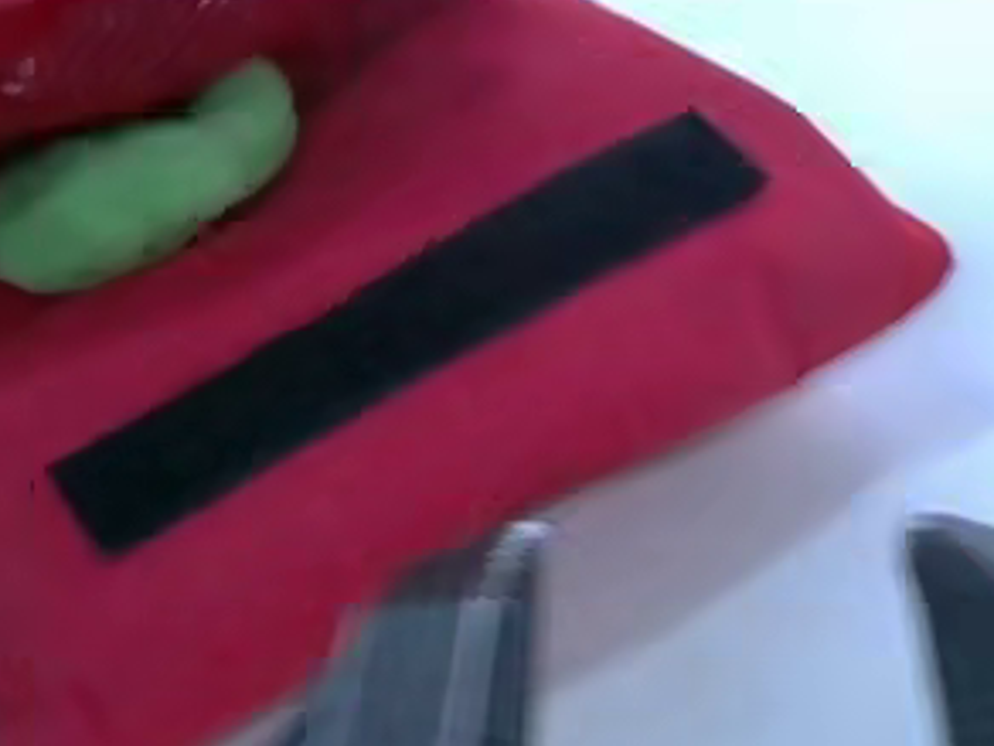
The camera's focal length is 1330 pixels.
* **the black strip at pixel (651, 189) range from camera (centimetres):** 23.3
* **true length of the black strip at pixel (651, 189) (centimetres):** 12.7
